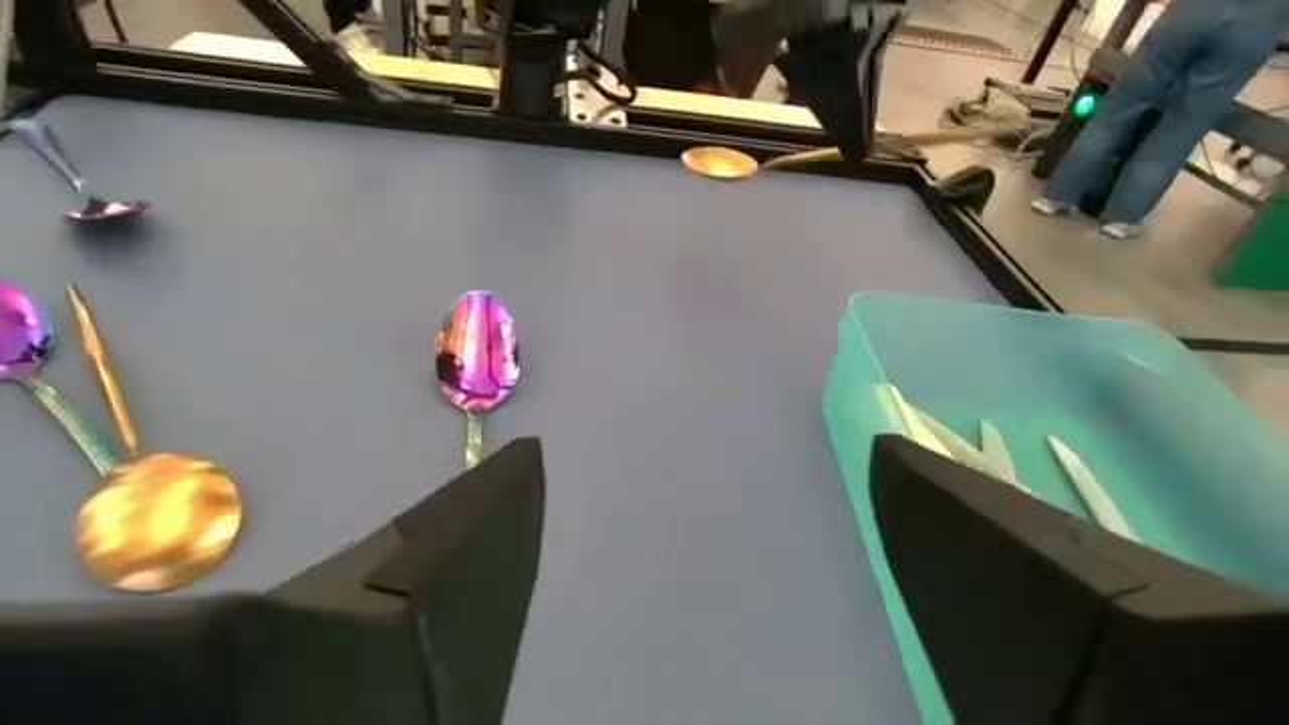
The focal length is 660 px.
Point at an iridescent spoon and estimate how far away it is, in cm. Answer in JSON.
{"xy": [476, 343], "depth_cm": 32.4}
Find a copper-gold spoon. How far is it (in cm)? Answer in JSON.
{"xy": [158, 522], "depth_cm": 24.2}
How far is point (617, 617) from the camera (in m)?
0.25
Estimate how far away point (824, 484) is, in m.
0.32
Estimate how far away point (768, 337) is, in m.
0.41
